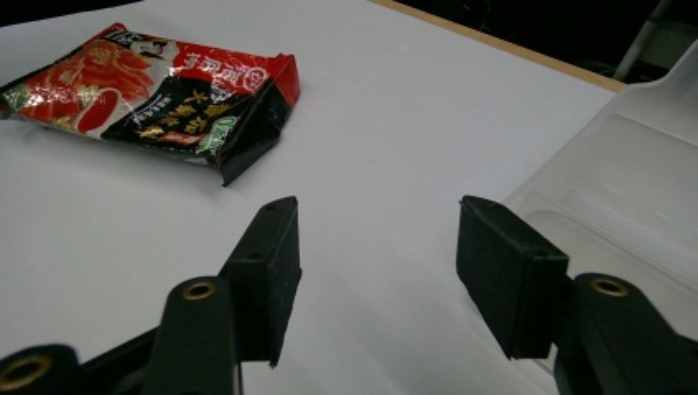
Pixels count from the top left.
Figure out the depth difference between the packet seen at (155, 84) and the closer spot at (50, 328)
A rough figure will do. (Use "N/A" if it's out of view.) Answer: around 121 mm
What's the depth of the spot at (119, 364) in this frame? A rough figure will do. Answer: around 61 mm
Could you work out the distance between the spot at (226, 35) and the spot at (111, 101)? A rough figure will do. Answer: around 192 mm
